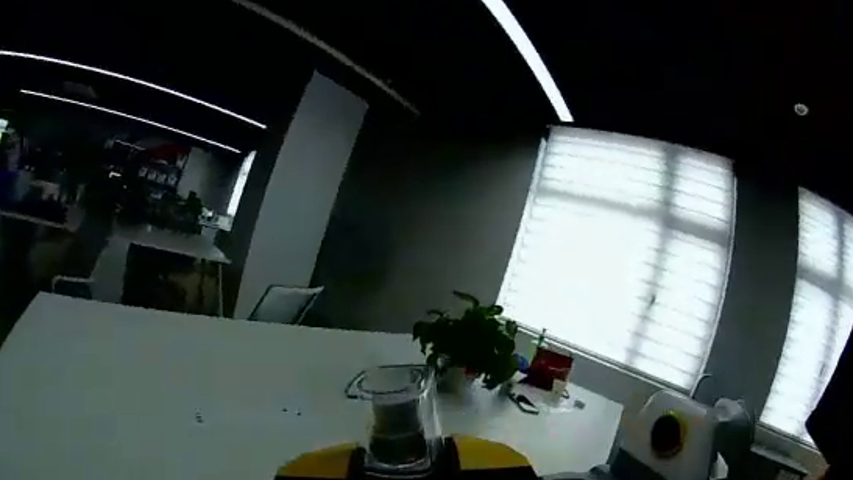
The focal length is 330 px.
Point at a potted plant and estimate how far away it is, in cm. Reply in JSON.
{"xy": [473, 343], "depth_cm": 104.7}
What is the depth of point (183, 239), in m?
2.57
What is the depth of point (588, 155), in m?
2.29
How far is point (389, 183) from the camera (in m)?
3.64
